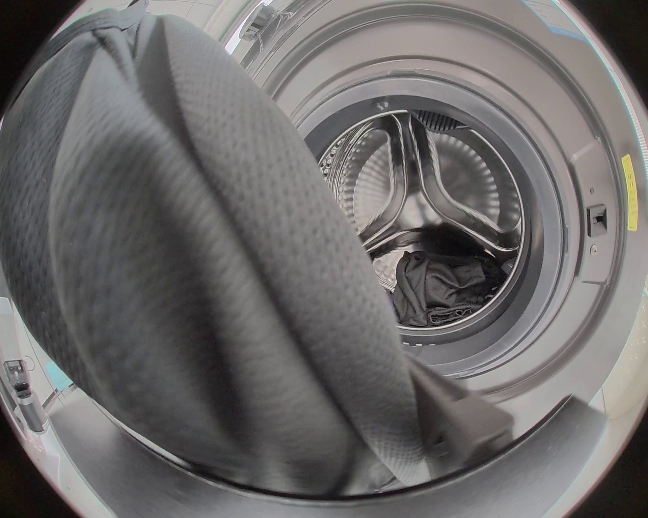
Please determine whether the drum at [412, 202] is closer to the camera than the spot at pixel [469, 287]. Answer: no
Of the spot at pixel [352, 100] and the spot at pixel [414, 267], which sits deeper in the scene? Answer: The spot at pixel [414, 267].
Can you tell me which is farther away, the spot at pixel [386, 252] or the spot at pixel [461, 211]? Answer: The spot at pixel [386, 252], I'd say.
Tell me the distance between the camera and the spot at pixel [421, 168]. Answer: Looks like 32.4 centimeters.
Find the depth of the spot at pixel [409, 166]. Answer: It's roughly 34.0 centimeters from the lens.
